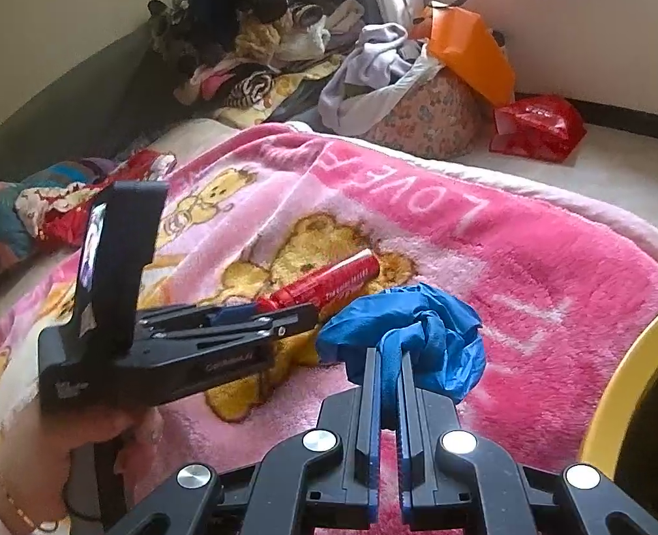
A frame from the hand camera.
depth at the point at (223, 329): 21 cm
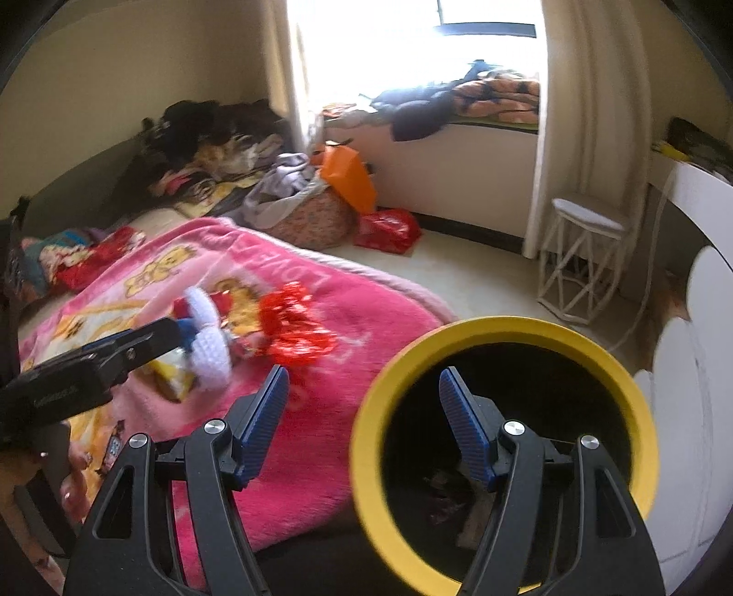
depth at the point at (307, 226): 142 cm
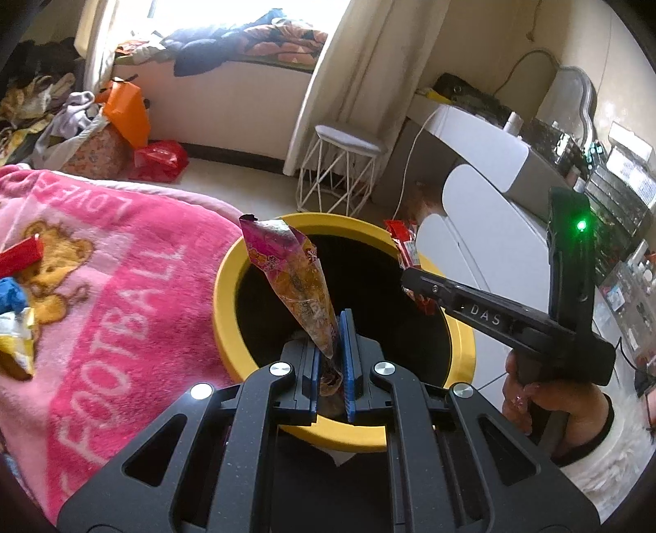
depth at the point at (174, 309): 19 cm
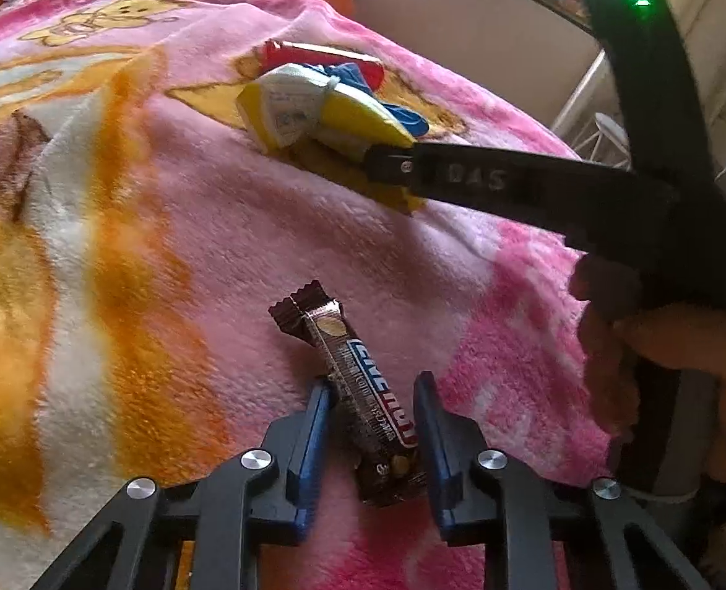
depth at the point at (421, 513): 10 cm
